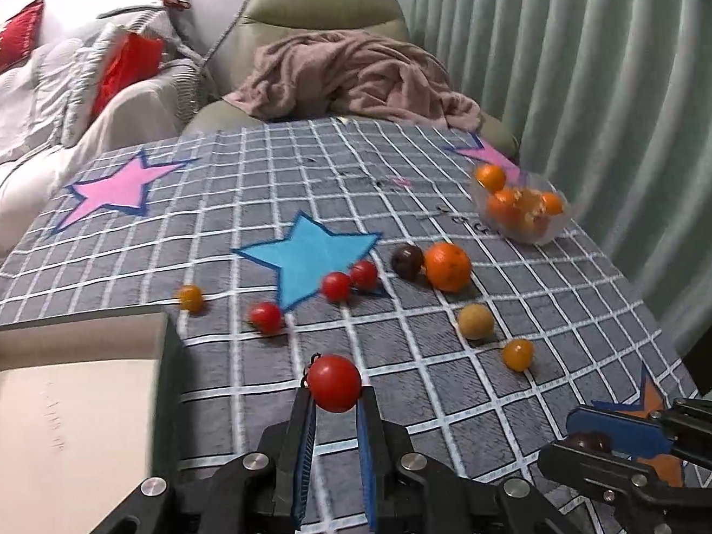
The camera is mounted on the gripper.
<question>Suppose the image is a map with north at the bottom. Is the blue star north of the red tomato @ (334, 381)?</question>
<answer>no</answer>
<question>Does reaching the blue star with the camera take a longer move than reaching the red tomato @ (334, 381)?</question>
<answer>yes</answer>
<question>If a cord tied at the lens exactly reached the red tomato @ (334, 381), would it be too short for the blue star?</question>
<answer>yes</answer>
